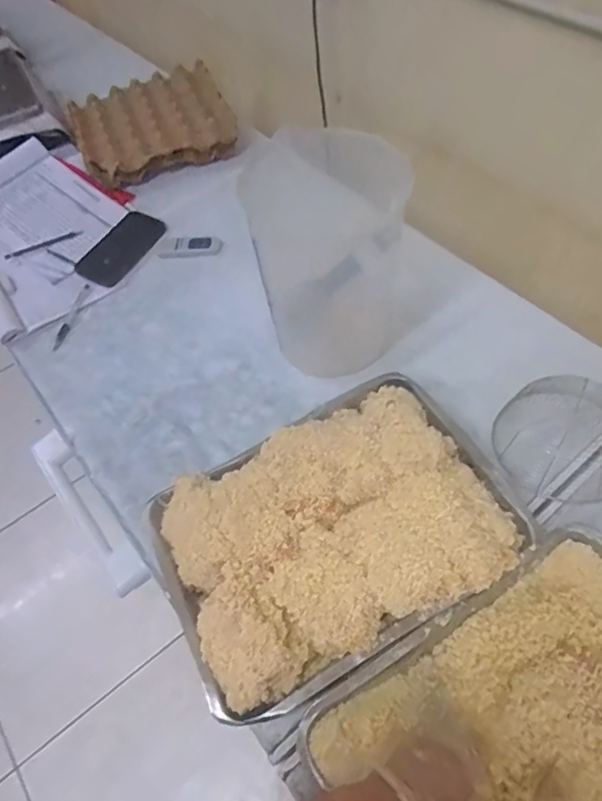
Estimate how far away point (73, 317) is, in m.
0.87
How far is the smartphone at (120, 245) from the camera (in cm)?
95.6
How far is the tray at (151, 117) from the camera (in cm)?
111.8
